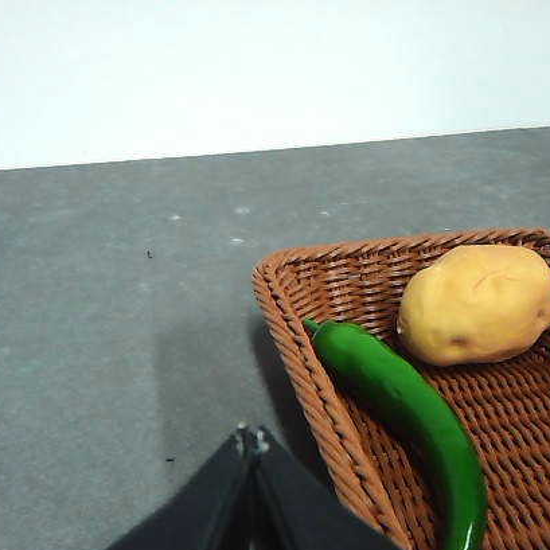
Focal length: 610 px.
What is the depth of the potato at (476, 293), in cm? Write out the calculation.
Actual size ≈ 6.4 cm
Opposite edges: (473, 244), (482, 361)
Size in the image = √((482 − 473)² + (361 − 244)²) = 117 px
Distance = focal length × actual size ÷ size in the image = 610 × 6.4 ÷ 117 = 33.4 cm
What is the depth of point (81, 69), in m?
0.673
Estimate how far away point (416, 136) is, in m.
0.796
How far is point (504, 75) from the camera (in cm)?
77.6
